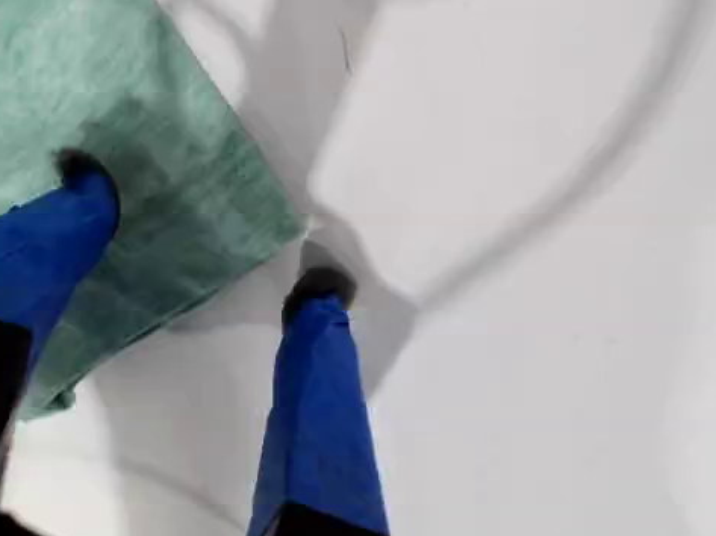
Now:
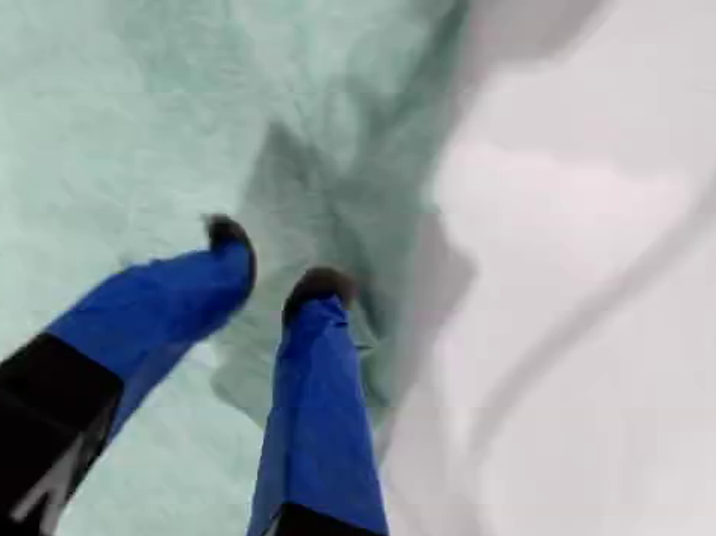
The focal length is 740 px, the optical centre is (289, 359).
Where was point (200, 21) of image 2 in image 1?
out of view
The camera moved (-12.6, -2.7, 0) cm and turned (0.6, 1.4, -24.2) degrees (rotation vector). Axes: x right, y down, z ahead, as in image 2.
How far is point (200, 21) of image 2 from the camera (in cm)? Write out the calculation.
Match in image 1: out of view, so can't triangulate
Depth ≈ 22.3 cm
